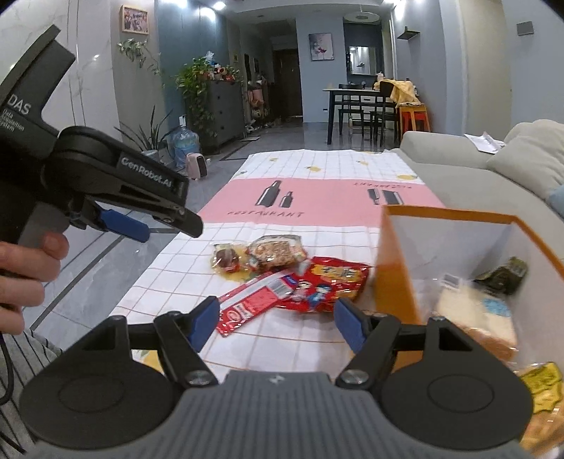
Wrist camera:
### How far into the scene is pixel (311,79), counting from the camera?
4.37m

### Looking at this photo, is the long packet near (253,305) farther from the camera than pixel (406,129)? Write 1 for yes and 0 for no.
0

